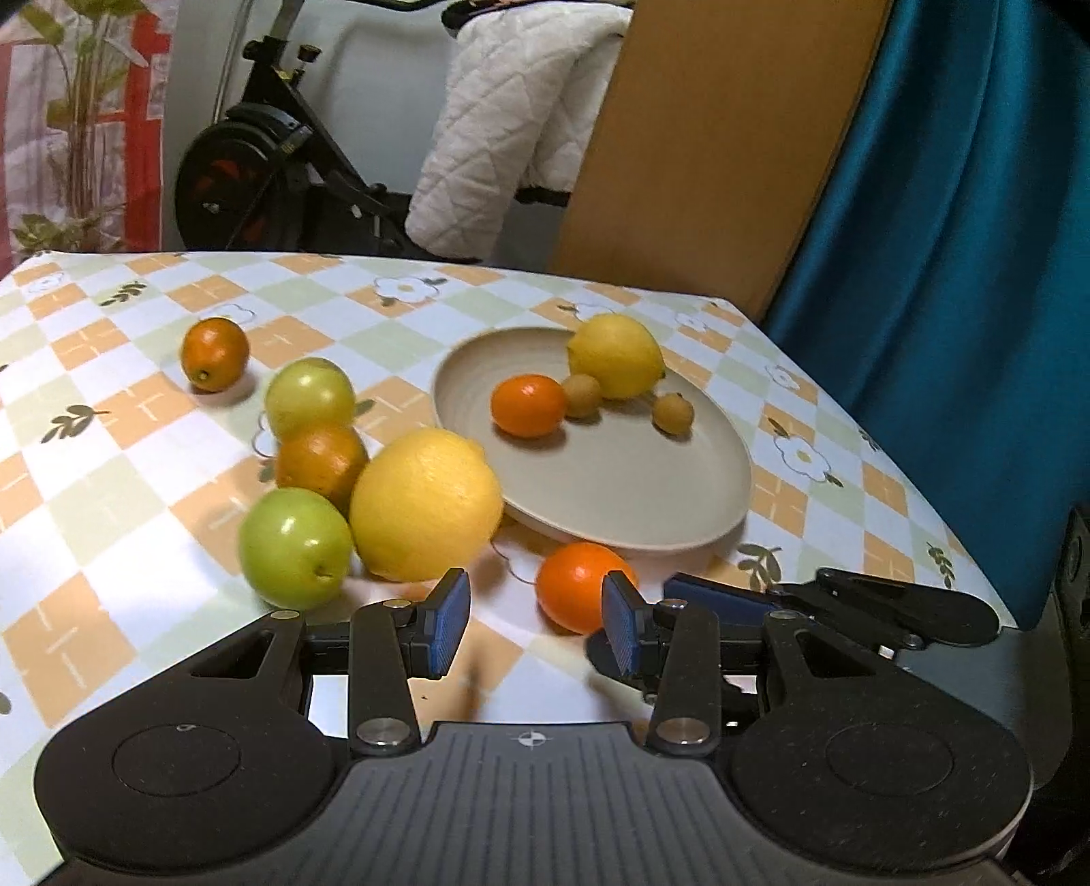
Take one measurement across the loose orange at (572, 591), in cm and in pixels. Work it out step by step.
Actual size ≈ 3.8 cm
Endpoints: (549, 621), (608, 548)
Size in pixels = √((608 - 549)² + (621 - 548)²) = 94 px
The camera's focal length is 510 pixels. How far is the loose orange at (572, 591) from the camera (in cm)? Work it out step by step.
Depth = focal length · actual size / size in pixels = 510 · 3.8 / 94 = 20.6 cm
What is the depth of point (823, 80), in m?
0.430
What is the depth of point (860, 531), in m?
0.318
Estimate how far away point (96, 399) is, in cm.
22.1
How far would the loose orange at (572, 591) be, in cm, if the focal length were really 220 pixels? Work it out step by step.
Depth = focal length · actual size / size in pixels = 220 · 3.8 / 94 = 8.9 cm
